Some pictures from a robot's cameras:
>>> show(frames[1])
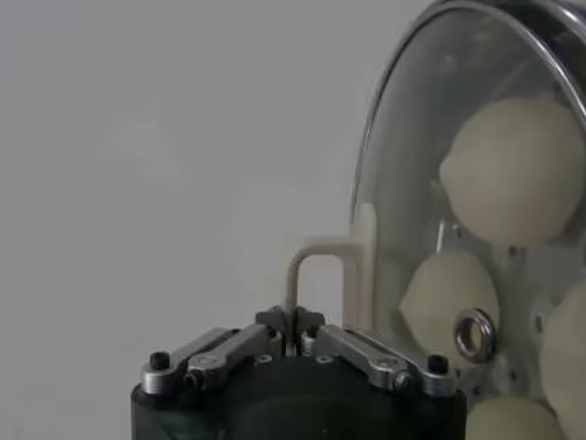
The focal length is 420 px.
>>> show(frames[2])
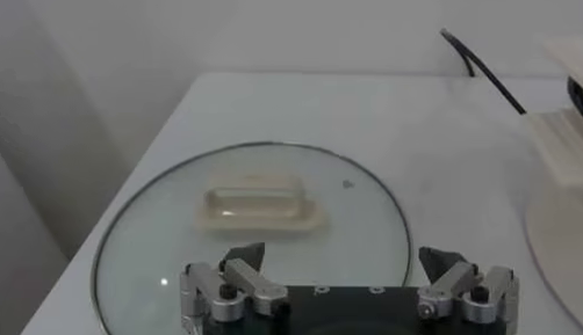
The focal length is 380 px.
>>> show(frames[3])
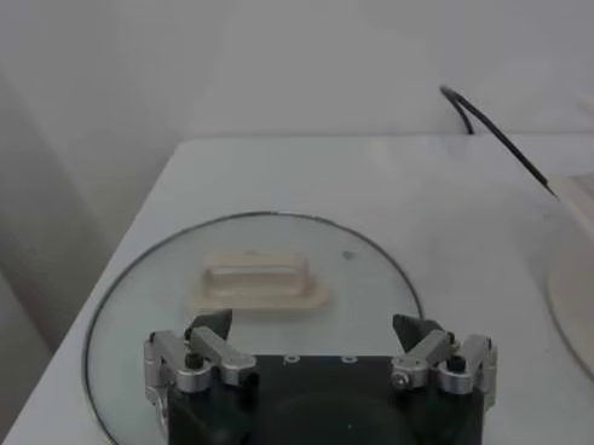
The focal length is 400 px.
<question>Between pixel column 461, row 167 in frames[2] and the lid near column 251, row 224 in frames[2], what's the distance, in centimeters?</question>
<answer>24.7 centimetres.</answer>
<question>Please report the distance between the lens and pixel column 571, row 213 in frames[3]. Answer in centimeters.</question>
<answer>23.6 centimetres.</answer>
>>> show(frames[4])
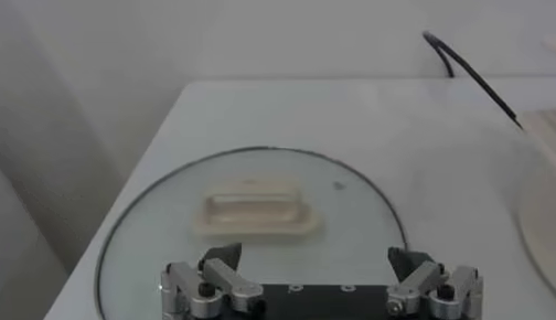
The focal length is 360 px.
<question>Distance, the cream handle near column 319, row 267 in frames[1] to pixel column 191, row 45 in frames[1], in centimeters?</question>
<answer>35.1 centimetres.</answer>
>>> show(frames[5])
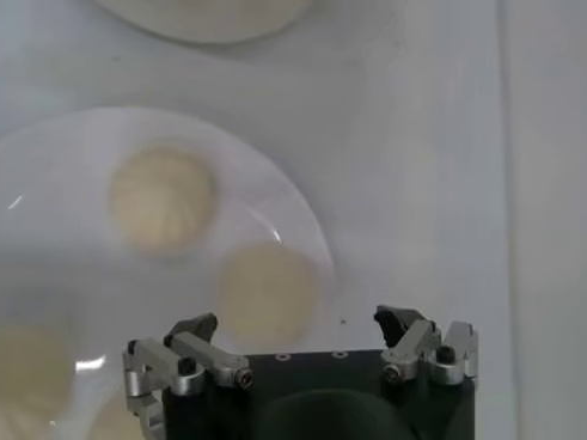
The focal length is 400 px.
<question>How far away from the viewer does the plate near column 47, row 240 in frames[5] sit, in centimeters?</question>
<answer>28.3 centimetres.</answer>
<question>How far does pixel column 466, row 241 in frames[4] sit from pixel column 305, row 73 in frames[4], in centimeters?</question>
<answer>37.5 centimetres.</answer>
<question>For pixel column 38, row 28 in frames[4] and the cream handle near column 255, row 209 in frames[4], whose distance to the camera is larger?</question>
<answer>Pixel column 38, row 28 in frames[4].</answer>
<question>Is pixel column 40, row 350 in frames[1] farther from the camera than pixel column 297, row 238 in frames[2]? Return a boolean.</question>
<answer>True</answer>
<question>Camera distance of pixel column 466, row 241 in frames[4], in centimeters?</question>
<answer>32.2 centimetres.</answer>
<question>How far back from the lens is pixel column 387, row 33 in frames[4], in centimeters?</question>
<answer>55.8 centimetres.</answer>
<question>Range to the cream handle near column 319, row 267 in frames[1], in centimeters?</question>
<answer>59.0 centimetres.</answer>
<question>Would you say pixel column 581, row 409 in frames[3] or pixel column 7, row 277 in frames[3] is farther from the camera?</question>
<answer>Pixel column 7, row 277 in frames[3].</answer>
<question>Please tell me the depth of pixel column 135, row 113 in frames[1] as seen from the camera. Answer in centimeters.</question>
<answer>55.1 centimetres.</answer>
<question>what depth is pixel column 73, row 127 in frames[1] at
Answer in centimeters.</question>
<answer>53.7 centimetres.</answer>
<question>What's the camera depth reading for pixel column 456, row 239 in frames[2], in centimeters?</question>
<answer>33.8 centimetres.</answer>
